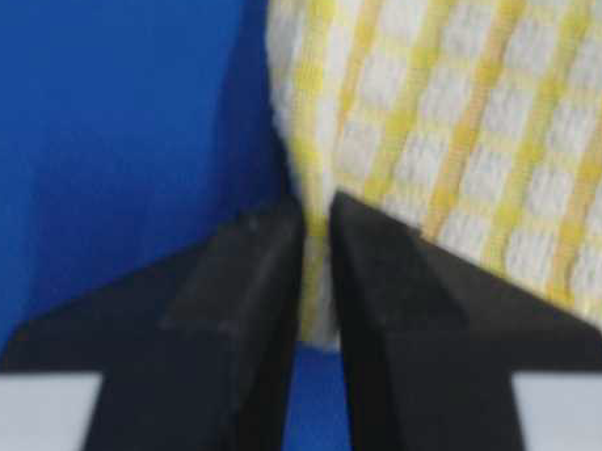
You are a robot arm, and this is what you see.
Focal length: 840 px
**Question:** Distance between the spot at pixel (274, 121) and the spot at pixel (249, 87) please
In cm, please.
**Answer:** 0.8 cm

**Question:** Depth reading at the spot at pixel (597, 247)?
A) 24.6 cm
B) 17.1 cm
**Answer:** B

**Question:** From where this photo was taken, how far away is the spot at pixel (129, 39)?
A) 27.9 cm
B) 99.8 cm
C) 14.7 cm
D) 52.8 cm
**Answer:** C

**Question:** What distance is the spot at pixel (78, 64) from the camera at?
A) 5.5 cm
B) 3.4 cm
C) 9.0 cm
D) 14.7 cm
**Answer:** D

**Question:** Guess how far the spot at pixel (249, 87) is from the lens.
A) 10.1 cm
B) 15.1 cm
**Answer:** B

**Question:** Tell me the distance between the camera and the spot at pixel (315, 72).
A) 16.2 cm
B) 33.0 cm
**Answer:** A

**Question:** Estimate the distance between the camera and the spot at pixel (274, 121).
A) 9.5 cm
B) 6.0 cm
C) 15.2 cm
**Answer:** C

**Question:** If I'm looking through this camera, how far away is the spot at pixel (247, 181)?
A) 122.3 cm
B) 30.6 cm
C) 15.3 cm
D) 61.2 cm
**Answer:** C

